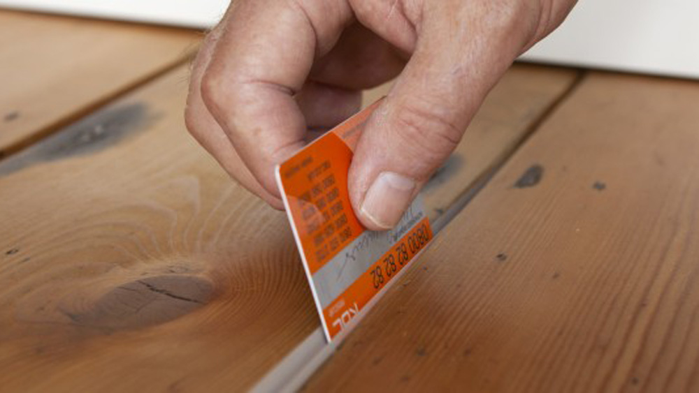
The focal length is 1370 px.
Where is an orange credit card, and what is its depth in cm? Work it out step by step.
Location: (341, 233)
Endpoints: (320, 137), (364, 313)
Span in pixels = sqrt((364 - 320)^2 + (313 - 137)^2) = 181 px
True span ≈ 5.4 cm
Depth = focal length * true span / span in pixels = 1370 * 5.4 / 181 = 40.9 cm
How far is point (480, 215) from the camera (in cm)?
46.8
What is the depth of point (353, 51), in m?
0.51
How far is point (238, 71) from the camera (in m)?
0.43
